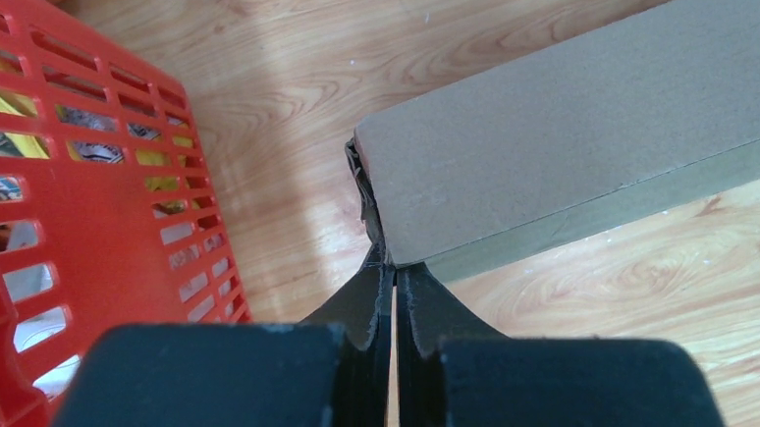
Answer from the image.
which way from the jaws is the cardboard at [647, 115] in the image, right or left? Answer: right
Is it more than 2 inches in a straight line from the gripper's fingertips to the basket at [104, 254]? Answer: yes
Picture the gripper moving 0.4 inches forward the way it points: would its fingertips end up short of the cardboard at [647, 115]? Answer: yes
